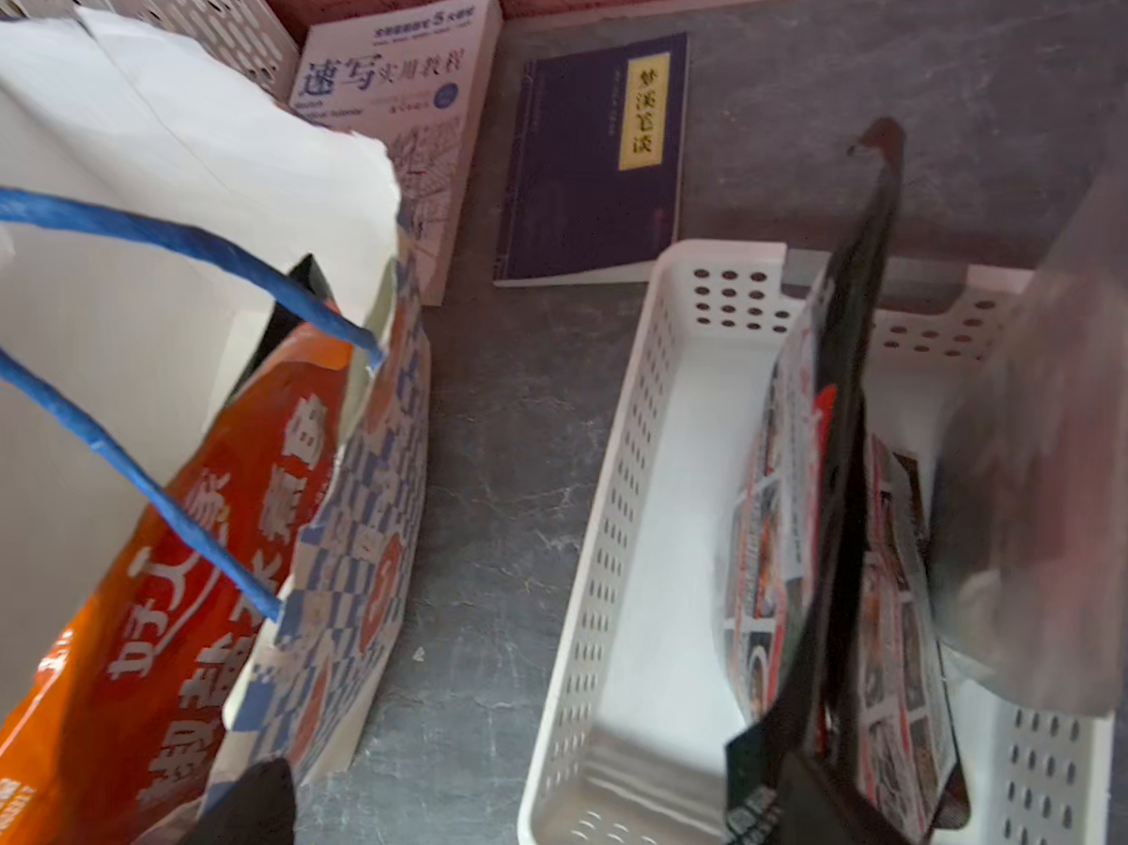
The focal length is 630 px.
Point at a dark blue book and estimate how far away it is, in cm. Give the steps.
Pixel: (598, 127)
Edge pixels: (511, 154), (681, 165)
Size in pixels = sqrt((681 - 511)^2 + (165 - 154)^2) = 170 px
True size ≈ 13.1 cm
Distance from the camera = focal length * true size / size in pixels = 630 * 13.1 / 170 = 48.5 cm
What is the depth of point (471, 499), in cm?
42.5
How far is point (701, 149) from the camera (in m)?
0.446
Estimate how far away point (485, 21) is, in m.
0.523
